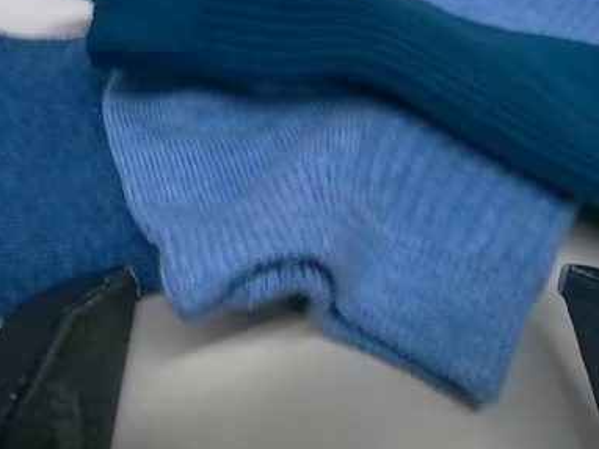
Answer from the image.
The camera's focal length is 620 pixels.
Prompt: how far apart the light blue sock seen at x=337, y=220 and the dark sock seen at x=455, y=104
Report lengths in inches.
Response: 1.4 in

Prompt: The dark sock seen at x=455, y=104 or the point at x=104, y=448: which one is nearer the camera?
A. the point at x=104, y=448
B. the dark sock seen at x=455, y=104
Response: A

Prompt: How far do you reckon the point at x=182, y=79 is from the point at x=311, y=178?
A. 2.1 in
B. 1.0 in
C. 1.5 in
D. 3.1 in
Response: C

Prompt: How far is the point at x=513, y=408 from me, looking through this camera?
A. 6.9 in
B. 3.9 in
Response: B

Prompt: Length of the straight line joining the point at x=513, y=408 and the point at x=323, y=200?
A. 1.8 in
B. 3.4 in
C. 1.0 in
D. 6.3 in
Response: A

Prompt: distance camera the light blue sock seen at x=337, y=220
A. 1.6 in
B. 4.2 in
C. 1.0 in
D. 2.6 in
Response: B

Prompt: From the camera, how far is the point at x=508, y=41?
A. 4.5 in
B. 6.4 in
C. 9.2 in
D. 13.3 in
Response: B

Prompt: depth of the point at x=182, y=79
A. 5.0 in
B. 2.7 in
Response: A

